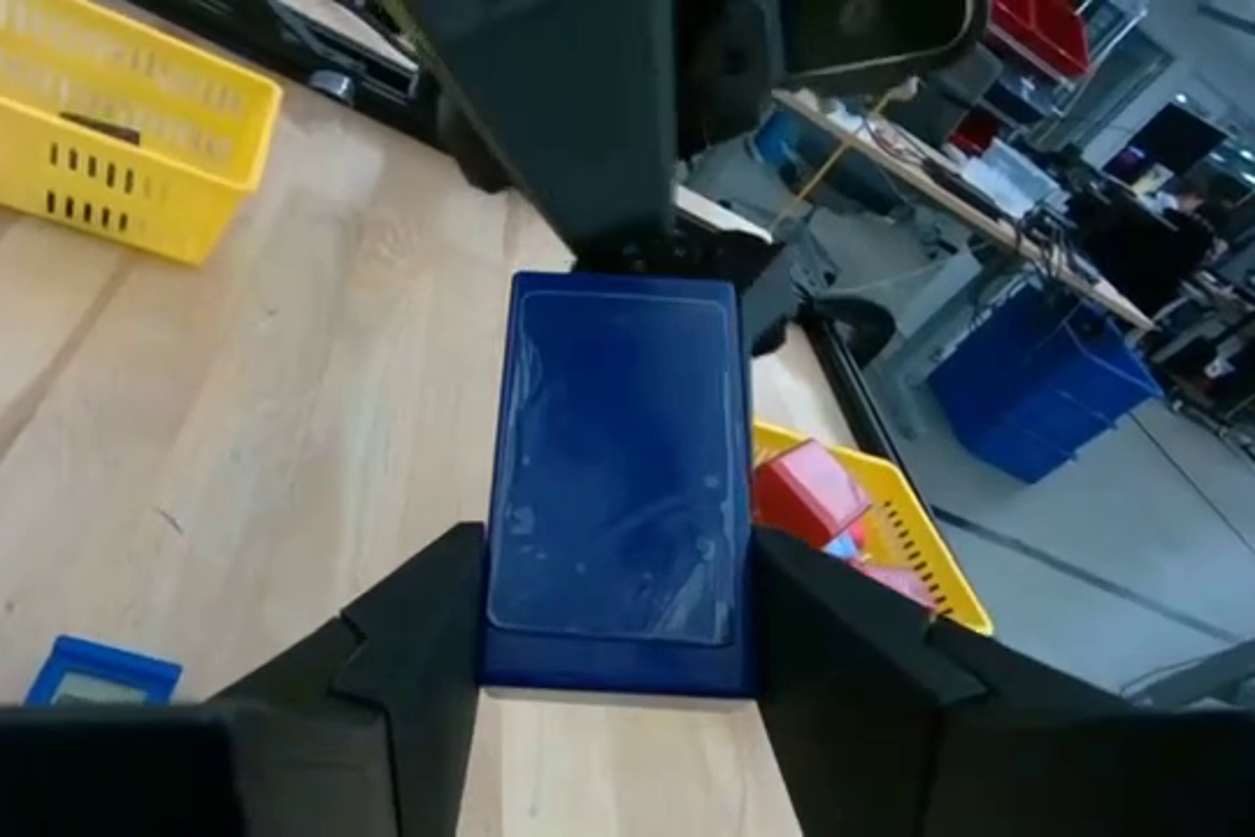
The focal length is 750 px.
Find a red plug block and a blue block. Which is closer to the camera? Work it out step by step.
Red plug block: pixel (812, 501), depth ~ 33.6 cm
Blue block: pixel (619, 519), depth ~ 9.5 cm
Depths: 9.5 < 33.6
Closer to the camera: blue block
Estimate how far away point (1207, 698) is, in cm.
209.7
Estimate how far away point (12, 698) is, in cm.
20.5
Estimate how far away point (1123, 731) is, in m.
0.042
